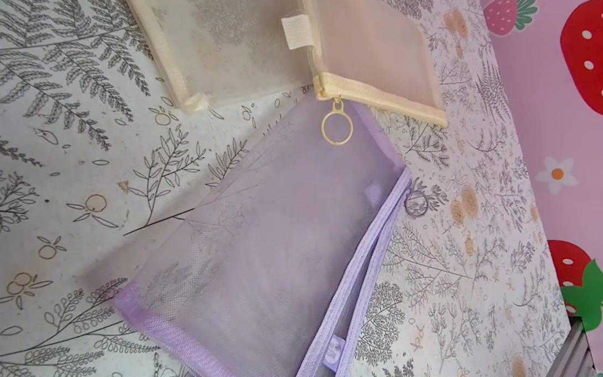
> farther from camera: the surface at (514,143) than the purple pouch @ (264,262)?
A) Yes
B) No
A
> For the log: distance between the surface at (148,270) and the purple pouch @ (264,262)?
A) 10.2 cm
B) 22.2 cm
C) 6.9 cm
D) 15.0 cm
C
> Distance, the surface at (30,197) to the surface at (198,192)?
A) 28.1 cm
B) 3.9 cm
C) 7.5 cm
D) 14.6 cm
C
